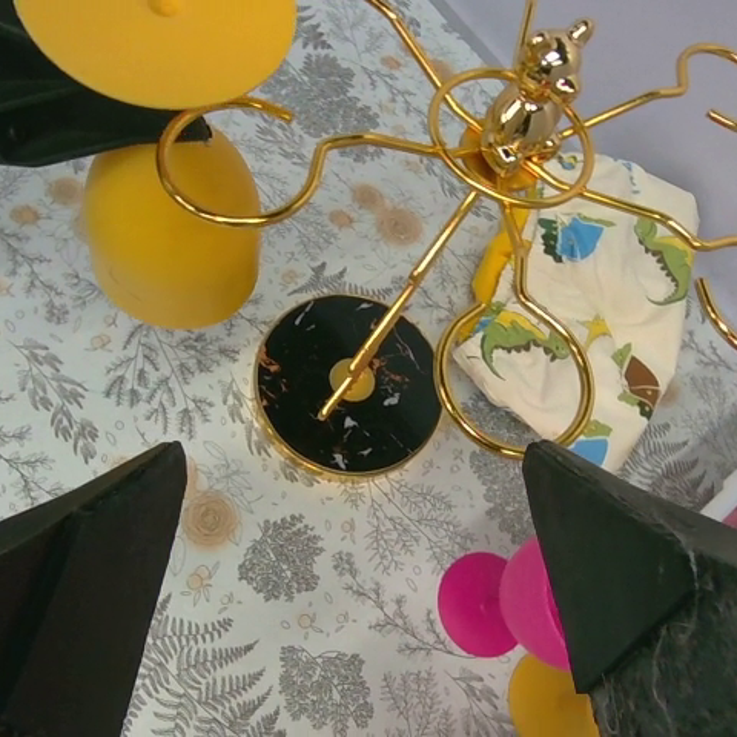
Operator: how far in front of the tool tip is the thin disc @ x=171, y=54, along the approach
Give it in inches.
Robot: 3.6 inches
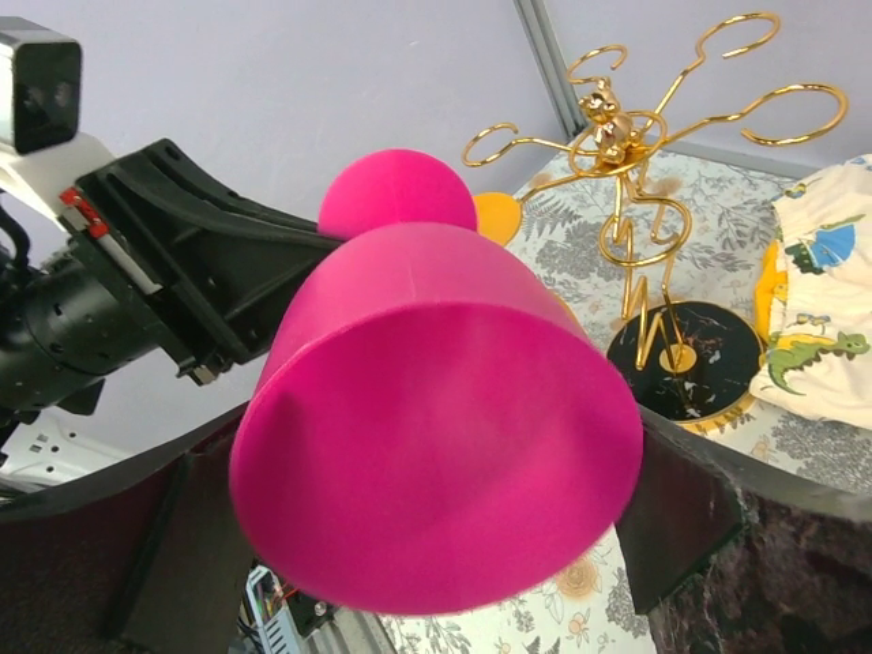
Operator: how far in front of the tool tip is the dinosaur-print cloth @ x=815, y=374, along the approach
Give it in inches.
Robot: 6.9 inches
